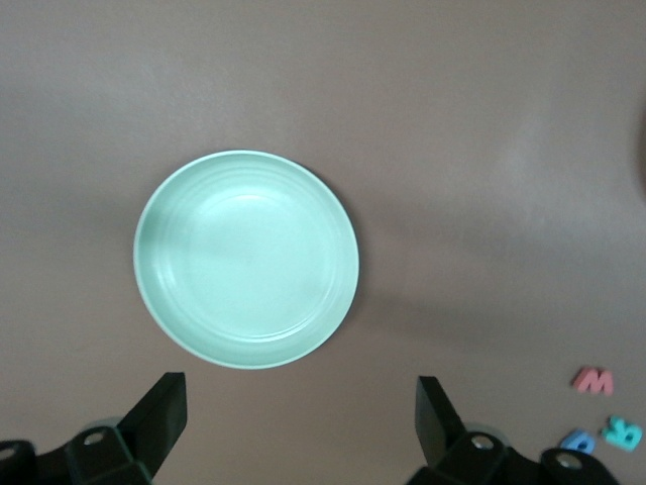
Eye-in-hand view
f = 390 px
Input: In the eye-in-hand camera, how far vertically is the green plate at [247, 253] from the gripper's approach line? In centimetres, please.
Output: up: 3.8 cm
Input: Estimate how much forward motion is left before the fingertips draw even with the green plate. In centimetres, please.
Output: about 20.8 cm
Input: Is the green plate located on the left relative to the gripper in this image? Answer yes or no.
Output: yes
